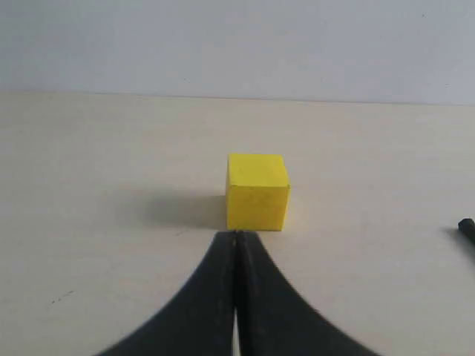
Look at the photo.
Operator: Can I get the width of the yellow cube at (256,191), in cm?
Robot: Roughly 6.4 cm.
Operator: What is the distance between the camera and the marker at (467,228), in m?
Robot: Roughly 0.397 m.
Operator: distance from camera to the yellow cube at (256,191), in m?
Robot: Roughly 0.356 m.
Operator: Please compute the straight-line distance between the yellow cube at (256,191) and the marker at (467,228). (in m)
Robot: Roughly 0.237 m.
